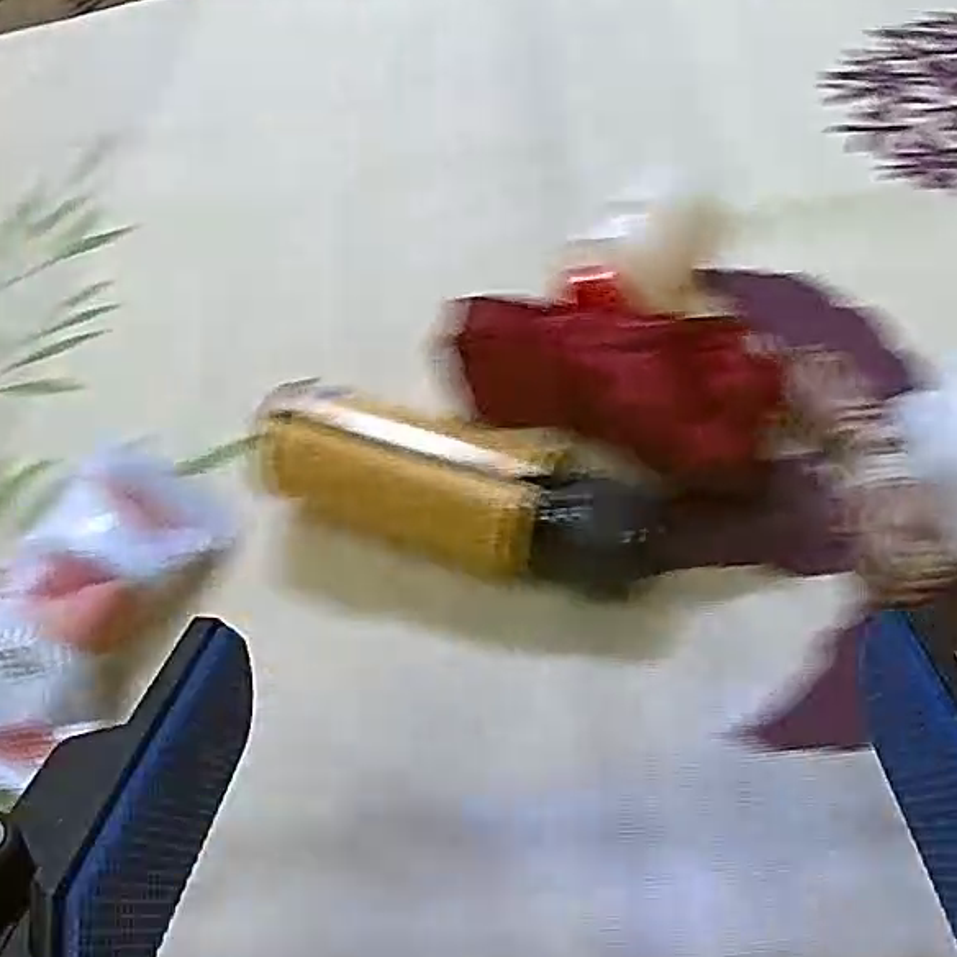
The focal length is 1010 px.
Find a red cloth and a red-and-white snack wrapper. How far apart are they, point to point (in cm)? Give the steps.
Red cloth: at (690, 394), depth ≈ 16.8 cm
Red-and-white snack wrapper: at (126, 535), depth ≈ 16.7 cm
Difference across the image ≈ 10.3 cm
Depth difference = 16.8 − 16.7 = 0.1 cm
Straight-line distance = √(difference across the image² + depth difference²) = √(10.3² + 0.1²) = 10.3 cm
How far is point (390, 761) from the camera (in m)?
0.151
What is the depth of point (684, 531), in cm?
17.9
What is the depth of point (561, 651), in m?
0.164
